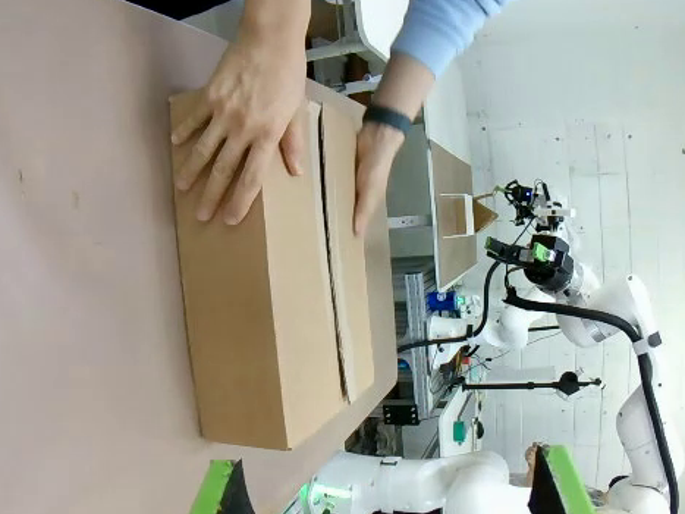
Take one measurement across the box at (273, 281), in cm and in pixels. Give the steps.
Actual size ≈ 25.5 cm
Edge pixels: (266, 175), (286, 448)
Size in pixels = √((286 − 266)² + (448 − 175)²) = 274 px
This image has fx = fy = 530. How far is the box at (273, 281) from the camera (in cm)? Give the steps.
Depth = focal length × actual size / size in pixels = 530 × 25.5 / 274 = 49.3 cm
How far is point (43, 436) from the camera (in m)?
0.338
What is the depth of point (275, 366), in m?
0.483
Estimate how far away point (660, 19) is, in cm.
236.7
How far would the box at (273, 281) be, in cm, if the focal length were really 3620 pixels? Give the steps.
Depth = focal length × actual size / size in pixels = 3620 × 25.5 / 274 = 336.9 cm
